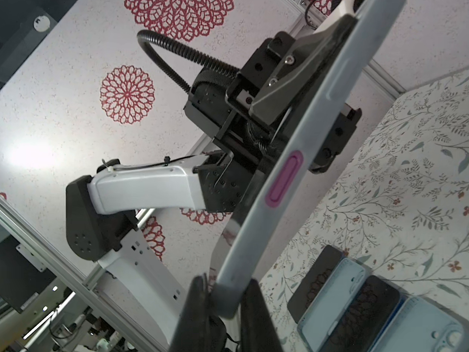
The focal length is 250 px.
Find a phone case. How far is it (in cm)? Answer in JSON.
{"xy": [321, 317], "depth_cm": 41.6}
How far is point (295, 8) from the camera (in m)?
0.797
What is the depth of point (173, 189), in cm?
32.8
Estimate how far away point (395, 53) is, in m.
0.706
